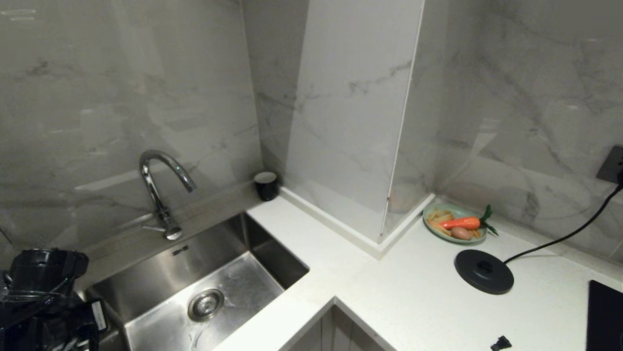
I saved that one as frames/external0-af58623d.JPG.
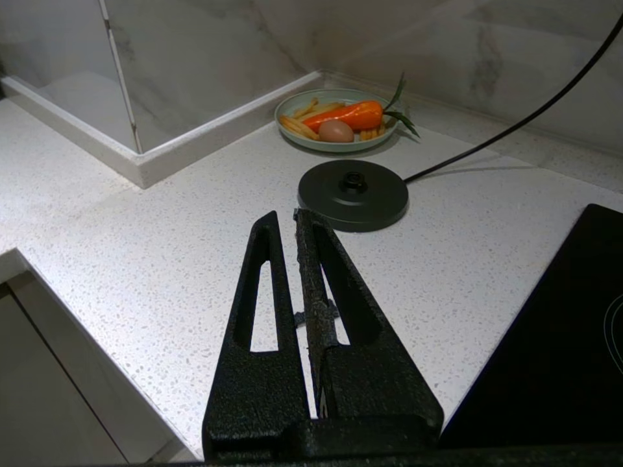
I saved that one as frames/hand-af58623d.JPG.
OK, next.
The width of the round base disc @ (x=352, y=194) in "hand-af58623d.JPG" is 14.0 centimetres.
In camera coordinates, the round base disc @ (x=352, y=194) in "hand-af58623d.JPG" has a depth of 52.7 centimetres.
